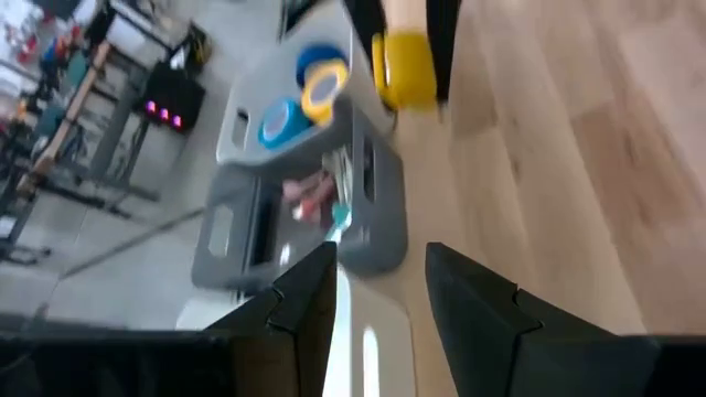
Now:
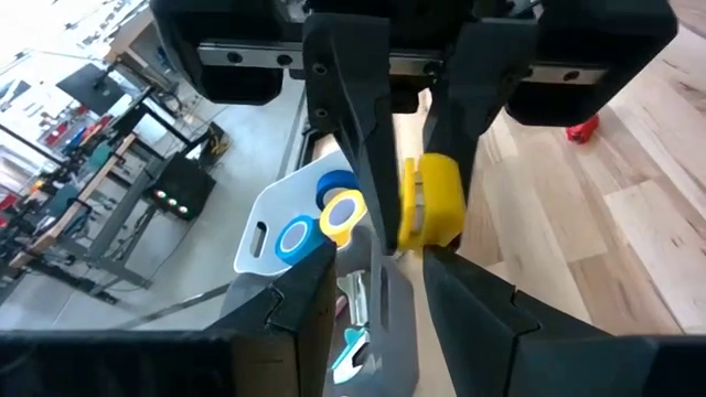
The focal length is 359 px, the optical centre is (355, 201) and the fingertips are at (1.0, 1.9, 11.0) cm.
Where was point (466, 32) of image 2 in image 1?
out of view
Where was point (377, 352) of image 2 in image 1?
[365, 223]
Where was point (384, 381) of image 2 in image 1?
[372, 250]
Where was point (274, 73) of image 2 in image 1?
out of view
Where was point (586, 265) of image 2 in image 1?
[589, 118]
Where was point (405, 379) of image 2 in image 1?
[393, 248]
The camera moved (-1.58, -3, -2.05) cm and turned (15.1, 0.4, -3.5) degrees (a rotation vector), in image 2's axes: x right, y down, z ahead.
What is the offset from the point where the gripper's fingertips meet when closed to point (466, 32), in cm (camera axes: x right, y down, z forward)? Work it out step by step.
Match in image 1: out of view, so can't triangulate
Depth ~ 11.8 cm
Right of the camera = (x - centre x) * depth / focal length = (466 - 355) * 11.8 / 359 = 3.6 cm
Down from the camera = (y - centre y) * depth / focal length = (32 - 201) * 11.8 / 359 = -5.6 cm
From the fingertips = (right, down, depth) - fingertips = (3.6, -5.6, 11.8) - (1.0, 1.9, 11.0) = (2.6, -7.5, 0.8) cm
Would closing now pinch that exact spot? no
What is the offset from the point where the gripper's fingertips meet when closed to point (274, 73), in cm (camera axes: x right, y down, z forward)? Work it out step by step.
Match in image 1: out of view, so can't triangulate
Depth ~ 16.8 cm
Right of the camera = (x - centre x) * depth / focal length = (274 - 355) * 16.8 / 359 = -3.8 cm
Down from the camera = (y - centre y) * depth / focal length = (73 - 201) * 16.8 / 359 = -6.0 cm
From the fingertips = (right, down, depth) - fingertips = (-3.8, -6.0, 16.8) - (1.0, 1.9, 11.0) = (-4.8, -7.9, 5.8) cm
Would closing now pinch that exact spot? no
